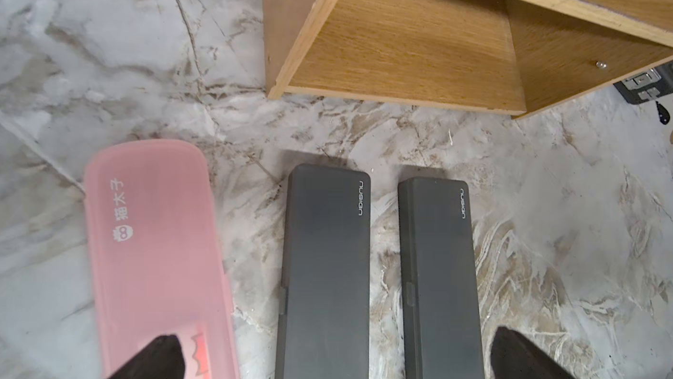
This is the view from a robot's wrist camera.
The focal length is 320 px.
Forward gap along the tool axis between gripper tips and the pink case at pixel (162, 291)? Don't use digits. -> Nine centimetres.
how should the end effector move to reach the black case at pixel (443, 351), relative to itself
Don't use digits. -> Right by nine centimetres; down by seventeen centimetres; forward by twelve centimetres.
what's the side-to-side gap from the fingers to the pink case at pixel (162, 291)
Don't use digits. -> Left by eleven centimetres.
